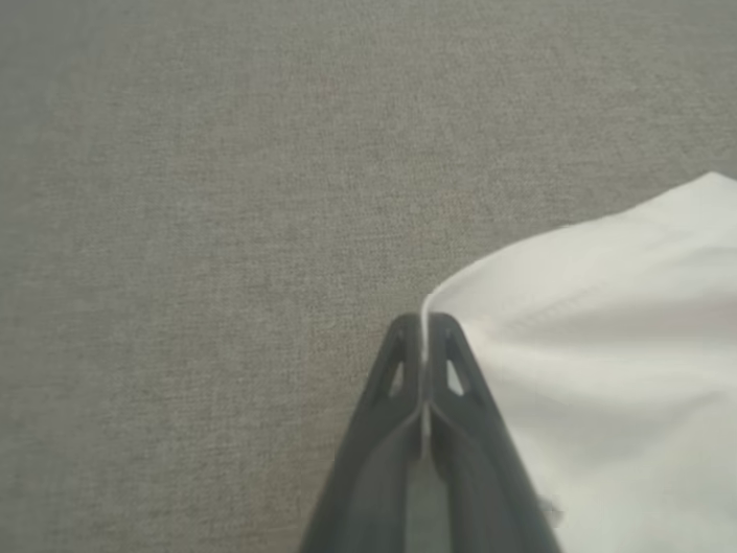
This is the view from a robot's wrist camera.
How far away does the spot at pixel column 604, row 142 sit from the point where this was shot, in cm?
Approximately 17.7 cm.
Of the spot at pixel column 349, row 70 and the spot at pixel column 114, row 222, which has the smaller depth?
The spot at pixel column 114, row 222 is the nearer one.
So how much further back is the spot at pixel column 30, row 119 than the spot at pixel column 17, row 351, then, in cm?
The spot at pixel column 30, row 119 is farther by 4.6 cm.
